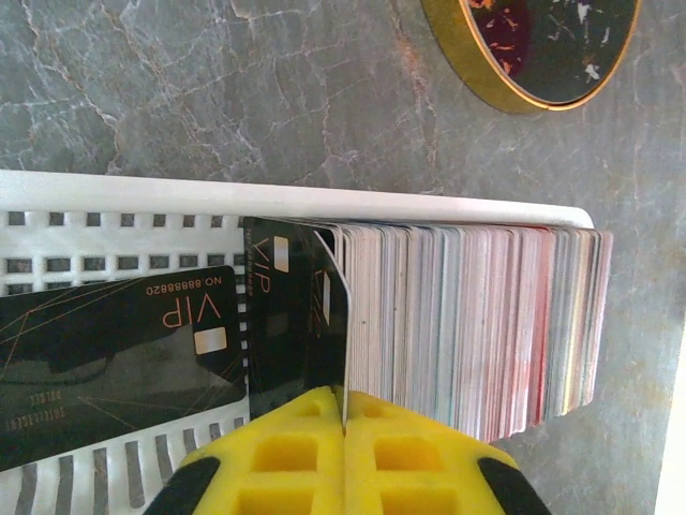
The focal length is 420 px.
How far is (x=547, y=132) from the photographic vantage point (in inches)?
9.55

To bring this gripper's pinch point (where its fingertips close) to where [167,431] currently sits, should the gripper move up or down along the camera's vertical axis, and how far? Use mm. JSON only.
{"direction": "down", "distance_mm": 27}

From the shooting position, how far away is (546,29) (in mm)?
200

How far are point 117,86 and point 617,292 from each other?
13.54 inches

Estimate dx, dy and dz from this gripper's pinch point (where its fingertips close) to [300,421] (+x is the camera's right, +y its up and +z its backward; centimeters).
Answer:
(-0.9, 0.5, 1.8)

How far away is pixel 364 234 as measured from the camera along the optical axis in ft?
0.386

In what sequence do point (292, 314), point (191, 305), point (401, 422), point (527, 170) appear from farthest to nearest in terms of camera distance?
point (527, 170), point (191, 305), point (292, 314), point (401, 422)

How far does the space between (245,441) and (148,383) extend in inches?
3.39

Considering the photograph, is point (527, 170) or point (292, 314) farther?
point (527, 170)

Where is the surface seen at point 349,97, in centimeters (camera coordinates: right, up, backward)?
(0.1, 6.5, -17.3)

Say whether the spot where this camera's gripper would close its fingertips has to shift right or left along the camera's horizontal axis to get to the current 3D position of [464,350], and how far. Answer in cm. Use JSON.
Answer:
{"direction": "right", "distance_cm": 4.1}

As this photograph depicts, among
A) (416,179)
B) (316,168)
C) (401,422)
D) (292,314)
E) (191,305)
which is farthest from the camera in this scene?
(416,179)

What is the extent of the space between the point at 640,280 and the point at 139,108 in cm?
36.7

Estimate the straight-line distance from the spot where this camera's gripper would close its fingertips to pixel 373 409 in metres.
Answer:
0.014

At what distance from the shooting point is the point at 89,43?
125 millimetres

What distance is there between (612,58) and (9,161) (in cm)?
28.2

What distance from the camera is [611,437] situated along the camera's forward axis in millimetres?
347

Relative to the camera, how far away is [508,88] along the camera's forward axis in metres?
0.194

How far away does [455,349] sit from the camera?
145 mm

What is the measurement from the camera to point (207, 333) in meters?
0.145

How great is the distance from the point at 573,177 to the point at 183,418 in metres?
0.256

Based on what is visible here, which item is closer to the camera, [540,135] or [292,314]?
[292,314]

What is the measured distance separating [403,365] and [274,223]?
60 mm

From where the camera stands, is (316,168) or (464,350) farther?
(316,168)

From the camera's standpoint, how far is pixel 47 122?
4.84 inches

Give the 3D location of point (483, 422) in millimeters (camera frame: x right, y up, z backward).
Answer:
(52, -64, -158)

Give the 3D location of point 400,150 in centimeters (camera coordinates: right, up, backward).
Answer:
(2.4, 4.7, -19.0)
